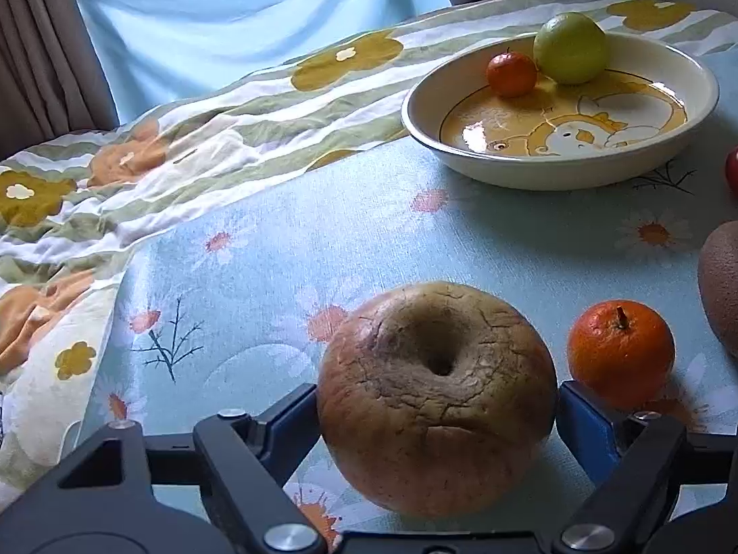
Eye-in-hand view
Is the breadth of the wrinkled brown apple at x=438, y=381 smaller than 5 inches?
Yes

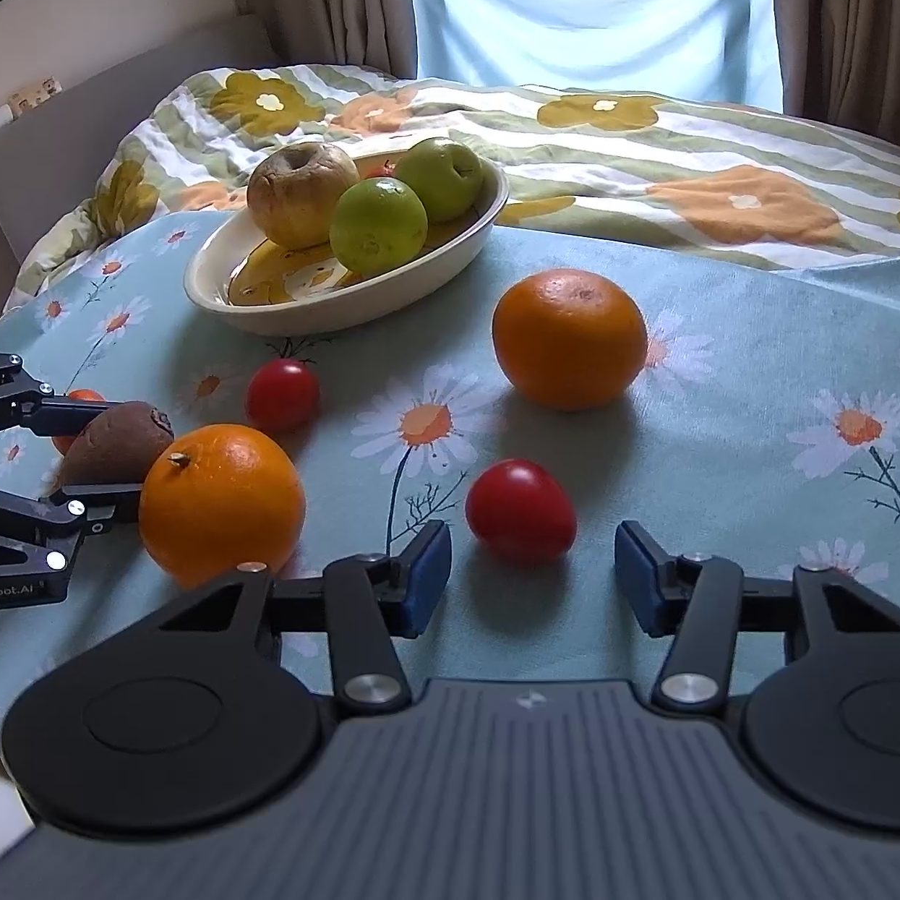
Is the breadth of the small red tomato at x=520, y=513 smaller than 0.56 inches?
No

